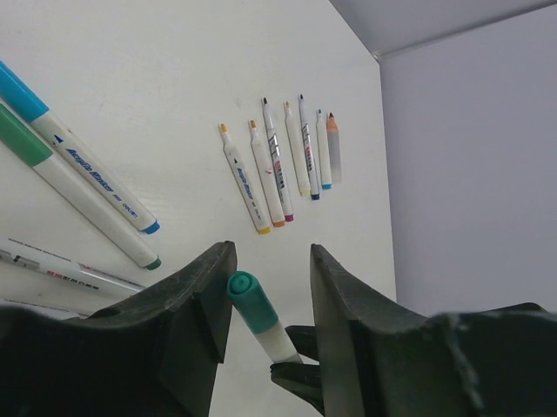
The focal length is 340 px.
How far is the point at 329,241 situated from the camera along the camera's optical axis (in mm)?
475

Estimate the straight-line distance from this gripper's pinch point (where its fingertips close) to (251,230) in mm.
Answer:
181

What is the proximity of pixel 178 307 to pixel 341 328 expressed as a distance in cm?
3.8

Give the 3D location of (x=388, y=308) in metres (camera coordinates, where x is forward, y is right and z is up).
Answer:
(0.078, 0.024, -0.022)

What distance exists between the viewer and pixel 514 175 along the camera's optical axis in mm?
663

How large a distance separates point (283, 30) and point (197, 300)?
40.7cm

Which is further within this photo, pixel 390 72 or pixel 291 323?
pixel 390 72

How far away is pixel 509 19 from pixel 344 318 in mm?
858

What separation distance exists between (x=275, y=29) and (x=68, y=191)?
312 millimetres

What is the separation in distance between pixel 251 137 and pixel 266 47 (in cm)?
11.6

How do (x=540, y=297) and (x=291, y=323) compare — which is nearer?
(x=291, y=323)

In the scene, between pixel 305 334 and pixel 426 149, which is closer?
pixel 305 334

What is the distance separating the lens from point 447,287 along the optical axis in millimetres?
728

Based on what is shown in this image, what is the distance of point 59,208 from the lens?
0.186 metres

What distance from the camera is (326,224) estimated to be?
471 millimetres

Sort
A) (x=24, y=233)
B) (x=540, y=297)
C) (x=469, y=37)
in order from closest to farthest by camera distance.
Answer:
(x=24, y=233) < (x=540, y=297) < (x=469, y=37)

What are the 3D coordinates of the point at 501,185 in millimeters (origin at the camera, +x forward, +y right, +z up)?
(675, 439, 53)

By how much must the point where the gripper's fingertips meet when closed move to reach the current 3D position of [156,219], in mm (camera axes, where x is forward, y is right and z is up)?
(89, -84, 11)

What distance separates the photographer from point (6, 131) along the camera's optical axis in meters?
0.162

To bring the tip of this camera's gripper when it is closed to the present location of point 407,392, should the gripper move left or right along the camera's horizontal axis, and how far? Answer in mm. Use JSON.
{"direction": "right", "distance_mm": 19}

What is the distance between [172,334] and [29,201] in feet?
0.508

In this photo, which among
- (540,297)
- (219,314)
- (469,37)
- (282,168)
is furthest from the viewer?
(469,37)

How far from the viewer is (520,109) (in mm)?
659

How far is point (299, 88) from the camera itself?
17.13 inches

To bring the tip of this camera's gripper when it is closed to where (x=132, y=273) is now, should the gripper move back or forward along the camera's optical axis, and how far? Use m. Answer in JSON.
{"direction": "forward", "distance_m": 0.070}

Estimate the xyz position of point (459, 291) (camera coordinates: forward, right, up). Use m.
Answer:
(0.715, 0.374, -0.169)

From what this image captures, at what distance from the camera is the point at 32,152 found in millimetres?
170
